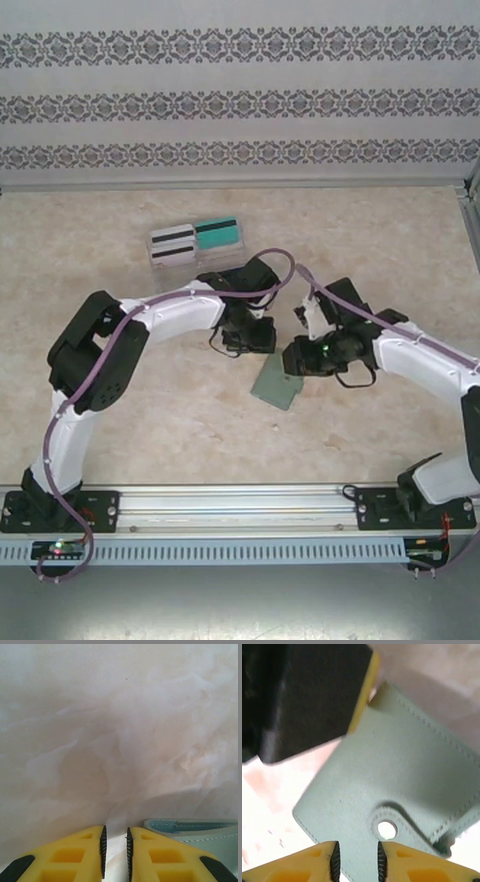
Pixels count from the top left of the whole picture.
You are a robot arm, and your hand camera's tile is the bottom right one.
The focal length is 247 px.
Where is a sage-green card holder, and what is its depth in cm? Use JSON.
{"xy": [407, 770], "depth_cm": 12.0}
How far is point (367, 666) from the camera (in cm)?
9.4
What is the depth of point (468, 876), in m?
0.064
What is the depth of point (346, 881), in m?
0.171
